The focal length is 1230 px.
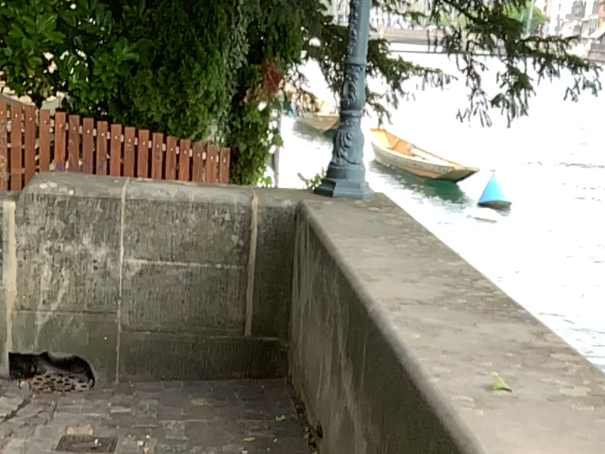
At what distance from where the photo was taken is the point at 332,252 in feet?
13.7

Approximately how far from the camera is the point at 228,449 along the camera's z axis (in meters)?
4.35

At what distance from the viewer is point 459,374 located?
2629mm

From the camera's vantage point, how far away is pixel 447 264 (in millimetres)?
3948

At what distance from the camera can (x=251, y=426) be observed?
4.67 meters

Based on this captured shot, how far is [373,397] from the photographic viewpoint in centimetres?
318
